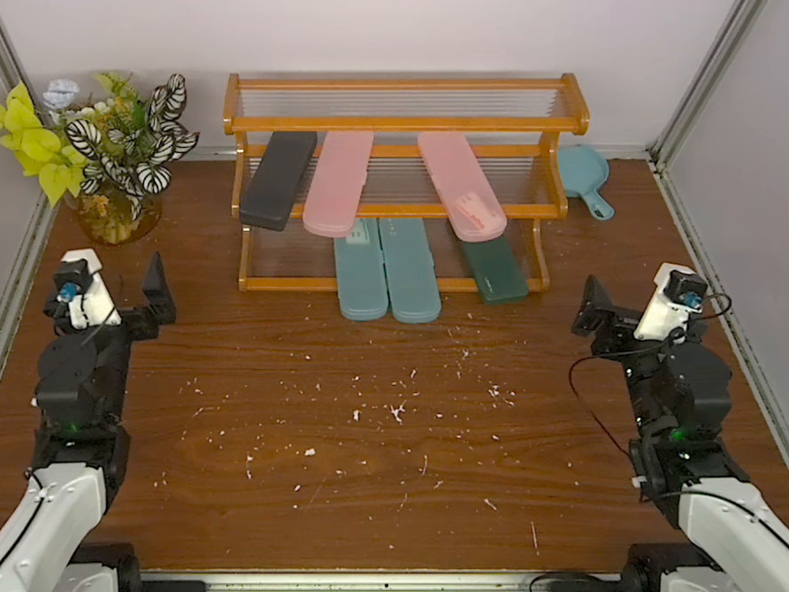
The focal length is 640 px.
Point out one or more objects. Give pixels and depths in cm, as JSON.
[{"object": "dark green pencil case", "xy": [501, 278], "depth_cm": 100.6}, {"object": "potted plant in vase", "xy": [105, 156], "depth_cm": 87.9}, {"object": "orange wooden shelf rack", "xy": [456, 179], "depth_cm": 96.0}]
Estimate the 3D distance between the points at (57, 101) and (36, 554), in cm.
63.0
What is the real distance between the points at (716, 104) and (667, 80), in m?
0.096
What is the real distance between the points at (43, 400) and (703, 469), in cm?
63.0
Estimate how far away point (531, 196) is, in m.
1.074
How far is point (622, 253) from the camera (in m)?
1.090
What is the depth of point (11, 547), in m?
0.496
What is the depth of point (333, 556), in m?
0.798
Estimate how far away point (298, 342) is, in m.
0.982
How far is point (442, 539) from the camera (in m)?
0.807
